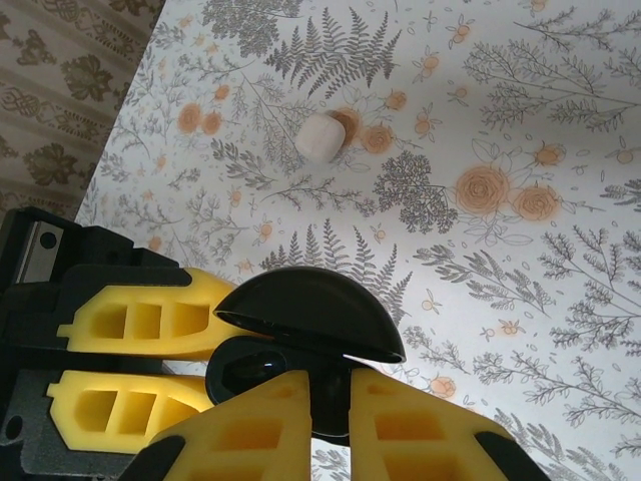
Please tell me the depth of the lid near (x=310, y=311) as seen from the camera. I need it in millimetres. 90 millimetres
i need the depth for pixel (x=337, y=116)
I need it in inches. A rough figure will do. 15 inches
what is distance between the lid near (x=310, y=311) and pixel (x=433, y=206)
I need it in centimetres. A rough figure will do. 27 centimetres
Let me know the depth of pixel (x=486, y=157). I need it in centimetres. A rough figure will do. 32 centimetres
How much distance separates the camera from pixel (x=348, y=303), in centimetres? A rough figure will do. 9 centimetres
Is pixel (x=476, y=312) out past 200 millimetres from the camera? yes
